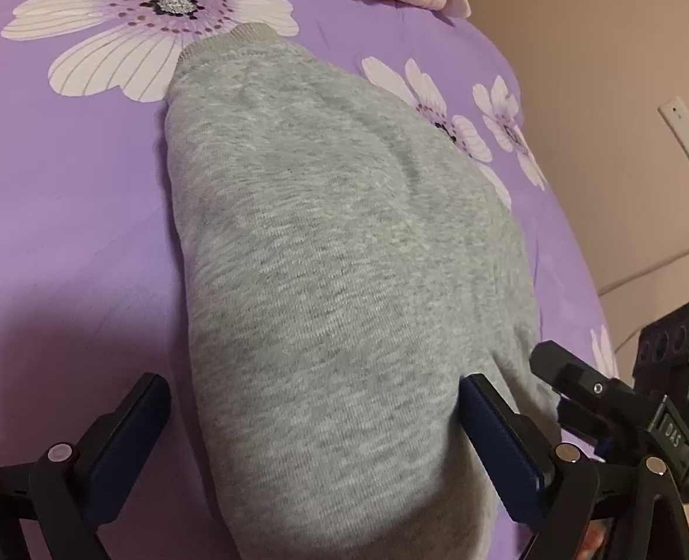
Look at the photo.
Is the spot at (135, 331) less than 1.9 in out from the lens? nope
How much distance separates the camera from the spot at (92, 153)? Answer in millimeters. Its depth is about 120 mm.
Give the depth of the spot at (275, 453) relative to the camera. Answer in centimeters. Somewhere near 8.5 cm.
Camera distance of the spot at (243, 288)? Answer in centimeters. Its depth is about 9.8 cm.
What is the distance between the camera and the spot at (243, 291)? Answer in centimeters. About 9.8 cm from the camera.
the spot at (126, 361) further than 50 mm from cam yep
